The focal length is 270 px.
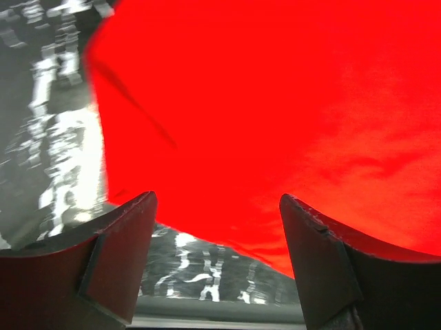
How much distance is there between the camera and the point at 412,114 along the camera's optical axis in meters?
0.262

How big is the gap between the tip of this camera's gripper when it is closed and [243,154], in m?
0.093

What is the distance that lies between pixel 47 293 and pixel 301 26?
0.785 feet

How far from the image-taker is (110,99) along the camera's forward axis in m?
0.203

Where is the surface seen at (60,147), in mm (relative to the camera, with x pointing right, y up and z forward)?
(-124, 15, 205)

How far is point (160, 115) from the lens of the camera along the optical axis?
8.36 inches

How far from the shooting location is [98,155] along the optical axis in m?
0.213

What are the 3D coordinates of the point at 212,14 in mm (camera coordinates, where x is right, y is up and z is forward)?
(-7, 117, 203)

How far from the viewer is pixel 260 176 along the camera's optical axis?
24.3cm

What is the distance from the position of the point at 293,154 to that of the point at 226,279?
140 mm

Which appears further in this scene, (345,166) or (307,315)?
(345,166)

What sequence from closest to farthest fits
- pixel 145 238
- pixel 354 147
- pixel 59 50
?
pixel 145 238
pixel 59 50
pixel 354 147

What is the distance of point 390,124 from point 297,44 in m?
0.124

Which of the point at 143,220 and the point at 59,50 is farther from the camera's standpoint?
the point at 59,50

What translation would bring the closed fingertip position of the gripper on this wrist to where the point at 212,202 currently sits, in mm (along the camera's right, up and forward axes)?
(-6, -12, 89)

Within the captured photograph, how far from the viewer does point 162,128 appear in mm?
215

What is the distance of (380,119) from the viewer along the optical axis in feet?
0.840

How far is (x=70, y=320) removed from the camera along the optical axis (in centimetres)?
7.1

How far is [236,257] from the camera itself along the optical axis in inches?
10.37

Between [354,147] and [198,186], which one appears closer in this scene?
[198,186]

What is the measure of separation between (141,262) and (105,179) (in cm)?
11.5

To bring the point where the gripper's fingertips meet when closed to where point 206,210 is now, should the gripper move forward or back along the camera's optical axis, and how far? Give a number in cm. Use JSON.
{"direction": "forward", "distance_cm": 9.0}

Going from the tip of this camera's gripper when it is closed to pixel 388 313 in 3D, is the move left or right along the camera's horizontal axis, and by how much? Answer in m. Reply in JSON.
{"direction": "right", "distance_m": 0.041}

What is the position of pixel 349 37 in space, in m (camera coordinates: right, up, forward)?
(0.111, 0.113, 0.230)

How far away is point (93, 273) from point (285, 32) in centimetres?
21.8

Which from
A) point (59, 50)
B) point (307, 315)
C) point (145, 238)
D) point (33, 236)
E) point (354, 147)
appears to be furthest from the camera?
point (354, 147)

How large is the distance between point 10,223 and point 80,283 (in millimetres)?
191
